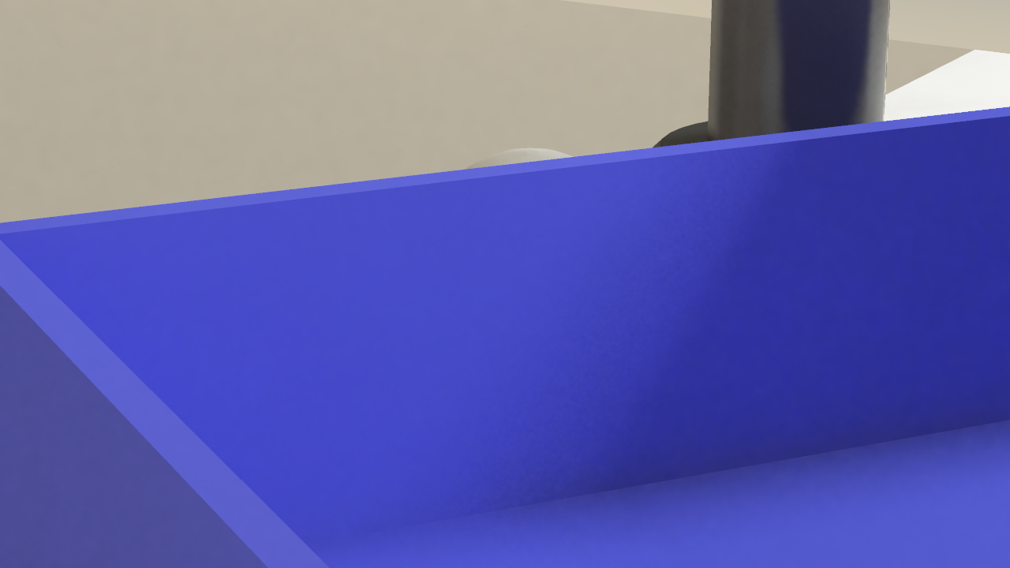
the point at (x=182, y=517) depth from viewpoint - 0.36 m
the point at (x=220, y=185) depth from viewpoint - 4.20 m
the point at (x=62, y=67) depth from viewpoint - 5.03 m
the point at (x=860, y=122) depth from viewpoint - 0.67 m
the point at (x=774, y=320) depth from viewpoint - 0.55 m
